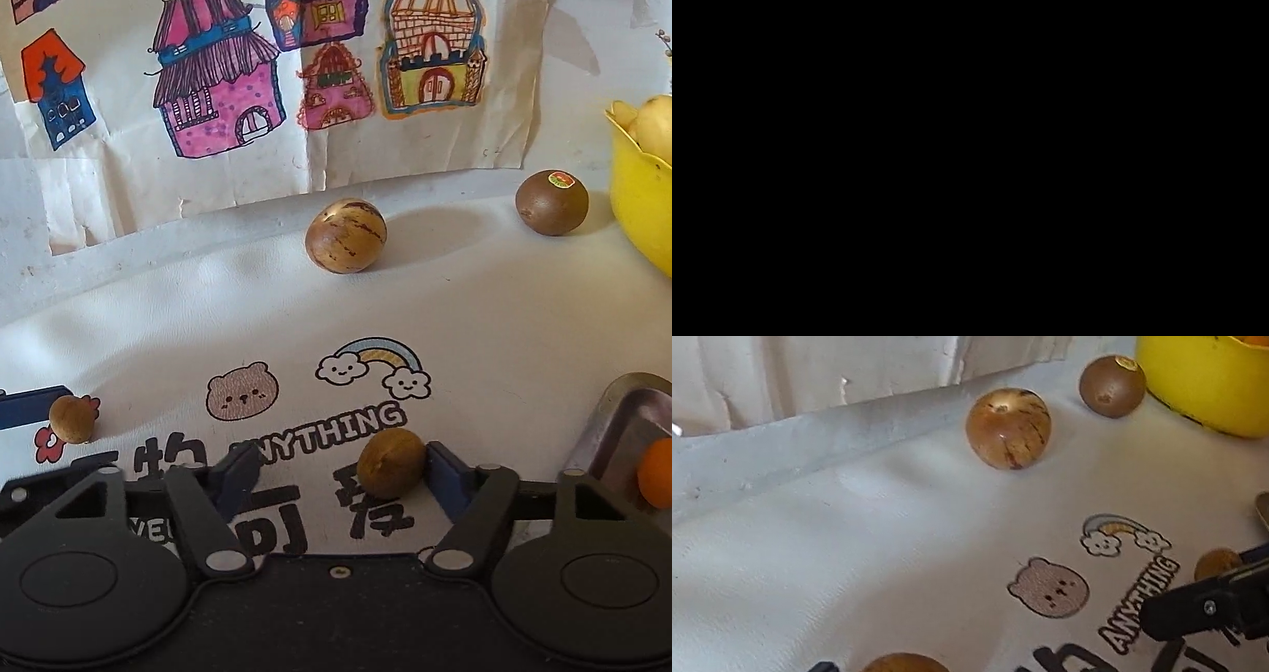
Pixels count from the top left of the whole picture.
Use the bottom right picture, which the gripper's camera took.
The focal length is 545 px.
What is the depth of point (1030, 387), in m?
0.419
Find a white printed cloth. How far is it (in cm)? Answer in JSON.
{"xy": [740, 592], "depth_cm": 18.8}
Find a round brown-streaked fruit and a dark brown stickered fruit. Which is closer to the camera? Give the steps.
Round brown-streaked fruit: at (1008, 427), depth ≈ 29.0 cm
Dark brown stickered fruit: at (1112, 386), depth ≈ 40.7 cm
Comparison: 29.0 < 40.7
Answer: round brown-streaked fruit
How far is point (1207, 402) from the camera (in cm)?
43.4
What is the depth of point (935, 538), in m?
0.243
